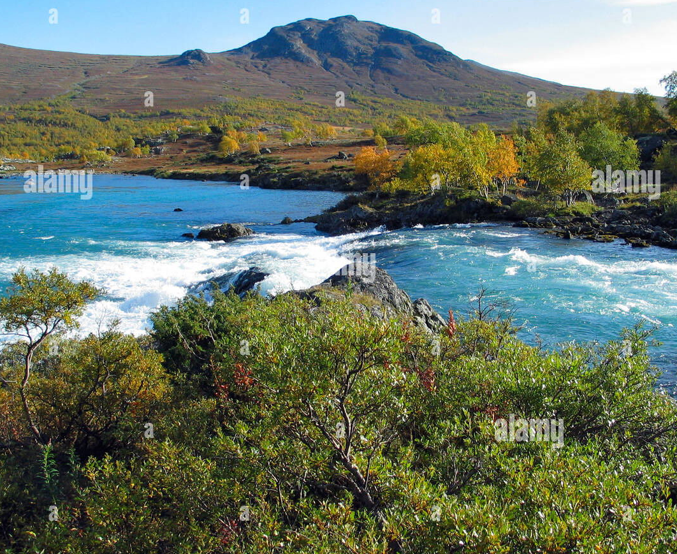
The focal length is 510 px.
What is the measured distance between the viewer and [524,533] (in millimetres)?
6104

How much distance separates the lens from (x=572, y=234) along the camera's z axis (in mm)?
46659

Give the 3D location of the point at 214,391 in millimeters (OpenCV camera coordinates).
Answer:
(-3324, 3063, 13641)

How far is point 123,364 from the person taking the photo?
12799 millimetres

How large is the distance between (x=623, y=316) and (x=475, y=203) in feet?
112

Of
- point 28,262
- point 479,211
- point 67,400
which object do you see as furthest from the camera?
point 479,211

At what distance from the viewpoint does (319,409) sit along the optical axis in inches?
314

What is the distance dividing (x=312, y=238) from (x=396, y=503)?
147 feet

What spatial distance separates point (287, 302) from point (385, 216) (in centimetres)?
4546

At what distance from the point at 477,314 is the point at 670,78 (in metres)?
79.5

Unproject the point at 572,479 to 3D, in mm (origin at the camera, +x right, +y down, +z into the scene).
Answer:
(3335, 2887, 7201)

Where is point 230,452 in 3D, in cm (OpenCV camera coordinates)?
(-176, 287, 827)

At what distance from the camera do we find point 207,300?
30241 mm

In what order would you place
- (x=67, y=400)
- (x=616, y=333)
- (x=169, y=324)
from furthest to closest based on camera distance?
1. (x=616, y=333)
2. (x=169, y=324)
3. (x=67, y=400)

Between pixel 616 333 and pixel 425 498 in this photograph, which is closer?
pixel 425 498

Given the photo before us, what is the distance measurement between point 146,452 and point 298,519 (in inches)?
169

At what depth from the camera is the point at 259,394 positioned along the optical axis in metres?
9.97

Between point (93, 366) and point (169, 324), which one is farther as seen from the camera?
point (169, 324)

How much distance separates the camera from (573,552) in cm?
574

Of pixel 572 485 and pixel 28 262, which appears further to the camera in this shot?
pixel 28 262

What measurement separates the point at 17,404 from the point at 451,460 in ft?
35.3

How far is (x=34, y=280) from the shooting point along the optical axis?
469 inches

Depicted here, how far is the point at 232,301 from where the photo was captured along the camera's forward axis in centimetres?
1964
